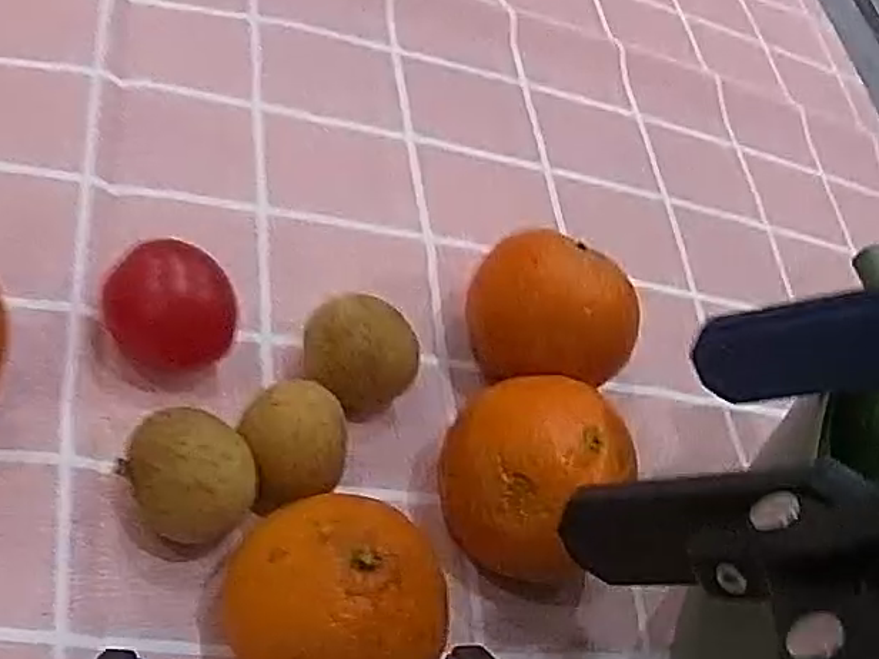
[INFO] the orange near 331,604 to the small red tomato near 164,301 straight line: 7.6 cm
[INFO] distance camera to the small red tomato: 22.4 cm
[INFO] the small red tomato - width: 2.9 cm
